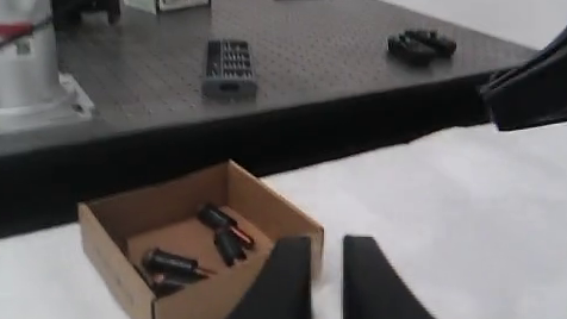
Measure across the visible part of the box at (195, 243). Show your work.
Physical size ~ 15.8 cm
Edges: (106, 285), (288, 201)
Size in pixels = sqrt((288 - 106)**2 + (285 - 201)**2) = 200 px
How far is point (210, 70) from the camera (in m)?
0.745
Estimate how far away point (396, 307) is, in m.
0.087
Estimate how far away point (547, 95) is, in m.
0.306
